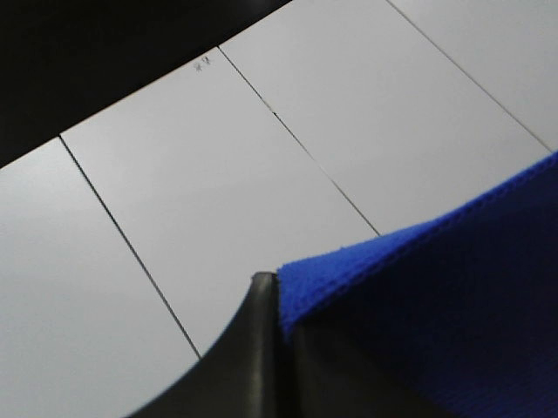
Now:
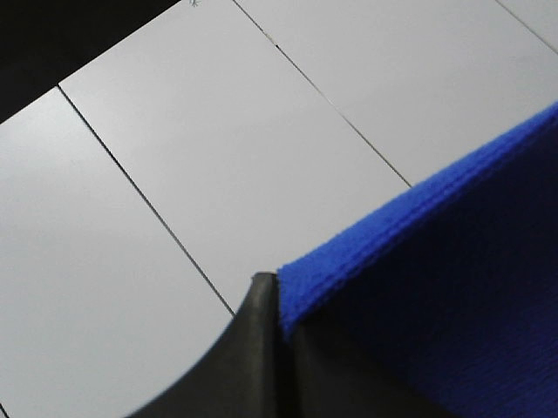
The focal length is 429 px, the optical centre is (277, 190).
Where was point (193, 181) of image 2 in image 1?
[183, 238]
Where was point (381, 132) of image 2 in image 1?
[370, 201]
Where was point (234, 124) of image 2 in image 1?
[229, 184]
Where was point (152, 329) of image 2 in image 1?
[128, 391]
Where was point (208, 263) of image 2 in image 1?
[192, 323]
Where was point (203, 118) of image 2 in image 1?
[199, 177]
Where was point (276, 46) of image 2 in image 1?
[274, 114]
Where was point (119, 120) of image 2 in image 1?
[117, 174]
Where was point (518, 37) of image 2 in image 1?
[500, 119]
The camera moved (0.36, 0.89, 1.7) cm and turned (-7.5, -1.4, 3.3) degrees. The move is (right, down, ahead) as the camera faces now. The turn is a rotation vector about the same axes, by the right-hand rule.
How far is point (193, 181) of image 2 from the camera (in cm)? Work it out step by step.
In image 1: (183, 238)
Lens distortion: small
With the camera's turn undone = (183, 238) rotated by (7.5, 1.4, -3.3) degrees = (196, 187)
Disparity in y = 187 - 181 = 6 px, too small to triangulate
Estimated depth ≈ 80.1 cm
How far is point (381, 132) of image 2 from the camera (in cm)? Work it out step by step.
In image 1: (370, 201)
Lens distortion: small
With the camera's turn undone = (370, 201) rotated by (7.5, 1.4, -3.3) degrees = (381, 139)
Disparity in y = 139 - 132 = 7 px, too small to triangulate
Estimated depth ≈ 82.7 cm
